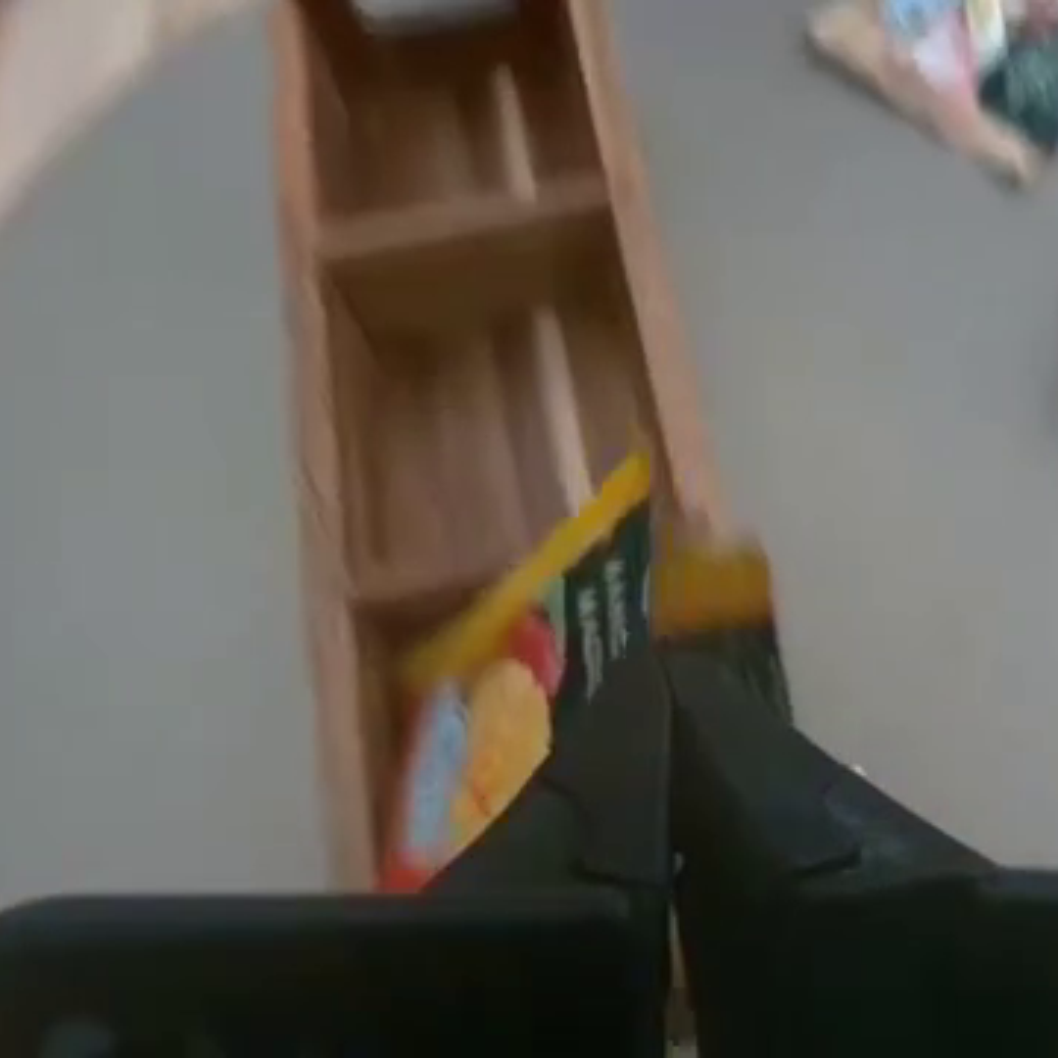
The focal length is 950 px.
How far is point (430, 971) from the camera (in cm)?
3.5
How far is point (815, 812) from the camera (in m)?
0.07
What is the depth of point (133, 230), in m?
0.27
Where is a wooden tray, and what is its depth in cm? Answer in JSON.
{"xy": [492, 368], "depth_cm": 23.3}
